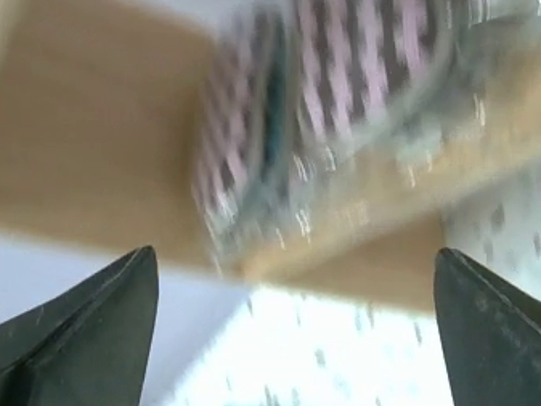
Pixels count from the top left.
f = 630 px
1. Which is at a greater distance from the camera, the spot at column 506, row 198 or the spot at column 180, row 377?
Farther: the spot at column 180, row 377
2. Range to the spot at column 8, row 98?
Close to 39.6 centimetres.
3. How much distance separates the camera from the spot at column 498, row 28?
The spot at column 498, row 28 sits about 23.2 centimetres away.
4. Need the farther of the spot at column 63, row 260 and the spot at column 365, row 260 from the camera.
The spot at column 63, row 260.
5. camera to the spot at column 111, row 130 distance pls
The depth is 42.6 centimetres.
